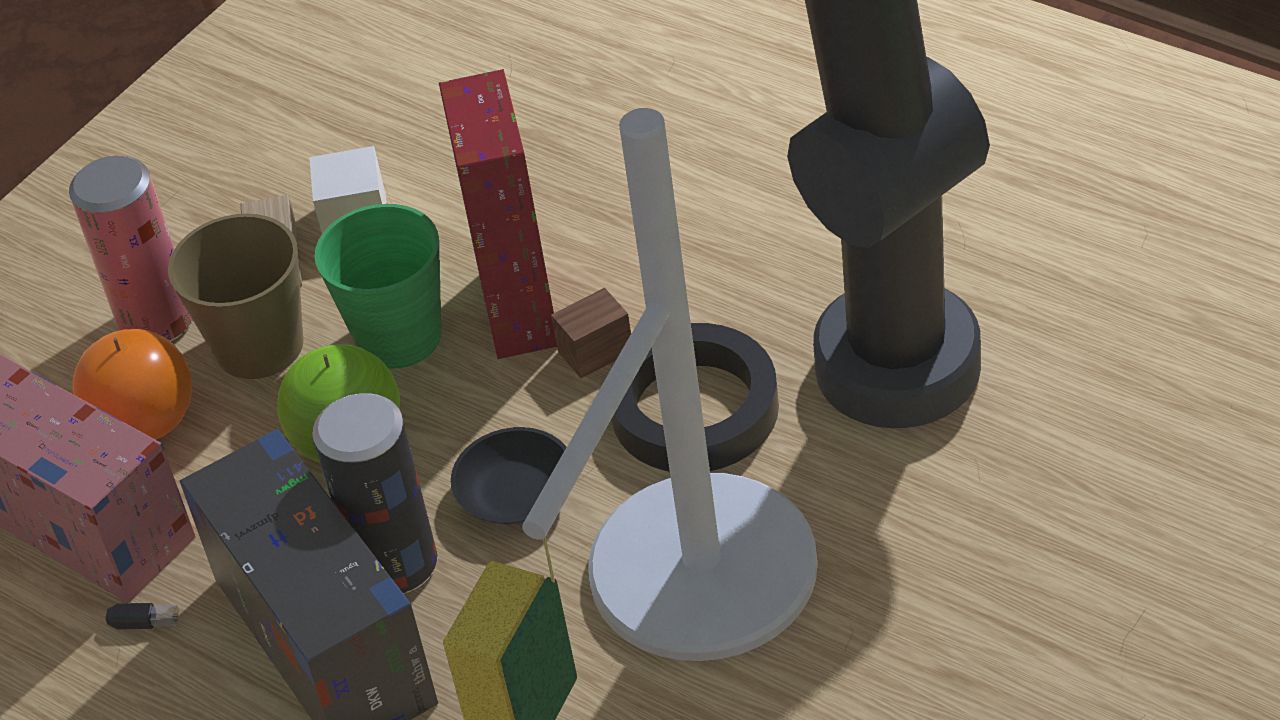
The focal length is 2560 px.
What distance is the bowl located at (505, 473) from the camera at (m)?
about 1.6m

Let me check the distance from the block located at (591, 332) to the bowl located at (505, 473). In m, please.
about 0.1m

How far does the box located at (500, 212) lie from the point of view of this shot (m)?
about 1.6m

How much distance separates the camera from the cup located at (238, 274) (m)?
about 1.7m

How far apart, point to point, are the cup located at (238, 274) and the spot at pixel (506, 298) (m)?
about 0.2m

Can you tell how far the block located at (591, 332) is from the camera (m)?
about 1.7m

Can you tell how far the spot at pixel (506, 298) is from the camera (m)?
about 1.7m

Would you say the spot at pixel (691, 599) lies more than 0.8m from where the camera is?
yes

